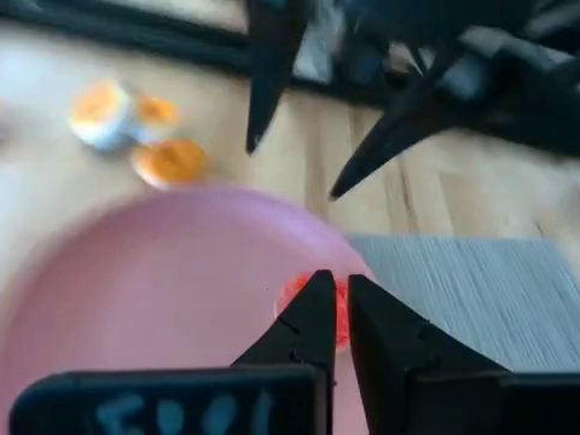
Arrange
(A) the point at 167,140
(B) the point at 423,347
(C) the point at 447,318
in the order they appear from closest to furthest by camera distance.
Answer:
(B) the point at 423,347 → (C) the point at 447,318 → (A) the point at 167,140

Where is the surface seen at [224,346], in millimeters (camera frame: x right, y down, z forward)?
(-36, 71, 218)

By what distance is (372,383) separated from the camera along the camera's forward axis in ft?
0.256

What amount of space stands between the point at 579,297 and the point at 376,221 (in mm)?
177

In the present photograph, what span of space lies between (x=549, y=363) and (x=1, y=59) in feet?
1.645

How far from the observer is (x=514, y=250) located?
324 mm

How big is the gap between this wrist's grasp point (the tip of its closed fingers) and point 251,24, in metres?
0.115

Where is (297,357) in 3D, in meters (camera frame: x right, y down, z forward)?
(0.001, 0.022, 0.061)

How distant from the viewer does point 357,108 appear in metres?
0.423

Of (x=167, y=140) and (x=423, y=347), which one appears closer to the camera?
(x=423, y=347)

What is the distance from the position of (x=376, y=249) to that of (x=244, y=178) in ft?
0.390

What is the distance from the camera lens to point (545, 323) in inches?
11.03

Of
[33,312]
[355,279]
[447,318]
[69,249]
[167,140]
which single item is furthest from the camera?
[167,140]

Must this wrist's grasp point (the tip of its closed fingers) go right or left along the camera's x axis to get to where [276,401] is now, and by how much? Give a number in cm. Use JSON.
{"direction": "left", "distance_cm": 1.7}

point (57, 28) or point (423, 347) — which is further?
point (57, 28)

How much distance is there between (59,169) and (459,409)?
30.9 cm

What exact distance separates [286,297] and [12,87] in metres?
0.291

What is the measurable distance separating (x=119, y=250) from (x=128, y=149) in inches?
4.45

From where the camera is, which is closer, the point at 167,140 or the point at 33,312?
the point at 33,312

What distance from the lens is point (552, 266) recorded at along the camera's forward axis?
0.321 metres

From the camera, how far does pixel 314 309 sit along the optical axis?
7.9 centimetres

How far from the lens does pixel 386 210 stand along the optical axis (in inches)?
12.85

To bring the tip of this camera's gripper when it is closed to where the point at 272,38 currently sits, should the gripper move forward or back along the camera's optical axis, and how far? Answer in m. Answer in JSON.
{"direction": "forward", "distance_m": 0.053}

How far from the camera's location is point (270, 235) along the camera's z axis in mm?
261

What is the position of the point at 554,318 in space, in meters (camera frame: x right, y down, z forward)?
(0.201, 0.077, 0.285)

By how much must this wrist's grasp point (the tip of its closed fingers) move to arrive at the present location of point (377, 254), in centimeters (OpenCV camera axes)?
(5.0, 0.8, 18.4)

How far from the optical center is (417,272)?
289 millimetres
